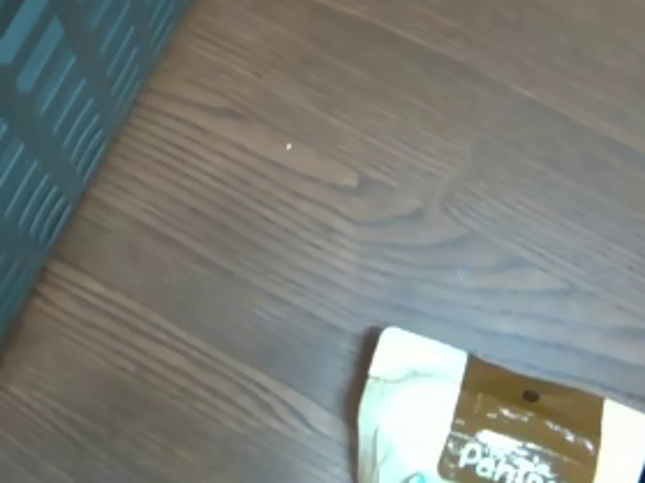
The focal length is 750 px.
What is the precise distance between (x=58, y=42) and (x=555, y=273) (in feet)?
0.96

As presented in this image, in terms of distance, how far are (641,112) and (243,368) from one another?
0.891 feet

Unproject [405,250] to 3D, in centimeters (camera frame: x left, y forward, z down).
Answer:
(-4.5, 42.0, 0.5)

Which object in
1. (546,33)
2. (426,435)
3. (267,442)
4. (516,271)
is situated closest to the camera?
(426,435)

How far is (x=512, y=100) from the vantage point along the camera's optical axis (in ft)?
1.45

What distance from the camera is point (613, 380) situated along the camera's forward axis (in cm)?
41.8

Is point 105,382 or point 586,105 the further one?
point 586,105

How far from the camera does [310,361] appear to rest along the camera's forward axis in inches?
15.93

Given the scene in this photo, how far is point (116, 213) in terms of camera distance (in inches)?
16.11

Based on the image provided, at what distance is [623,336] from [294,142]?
209 mm

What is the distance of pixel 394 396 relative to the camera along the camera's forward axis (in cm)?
38.0

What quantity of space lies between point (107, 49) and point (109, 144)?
98 millimetres

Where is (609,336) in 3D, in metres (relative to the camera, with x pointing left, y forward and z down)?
(-0.154, 0.422, 0.051)

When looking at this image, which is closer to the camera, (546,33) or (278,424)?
(278,424)

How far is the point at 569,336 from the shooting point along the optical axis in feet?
1.38

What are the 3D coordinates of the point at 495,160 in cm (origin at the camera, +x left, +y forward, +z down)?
(-9.7, 43.4, -4.6)

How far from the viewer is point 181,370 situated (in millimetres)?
398

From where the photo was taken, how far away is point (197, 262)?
0.41m

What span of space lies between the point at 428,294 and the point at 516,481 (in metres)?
0.10

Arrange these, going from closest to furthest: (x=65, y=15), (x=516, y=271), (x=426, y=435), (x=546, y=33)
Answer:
(x=65, y=15) → (x=426, y=435) → (x=516, y=271) → (x=546, y=33)

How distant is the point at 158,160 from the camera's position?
1.368 feet

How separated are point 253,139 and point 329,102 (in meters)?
0.05

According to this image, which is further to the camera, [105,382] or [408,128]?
[408,128]
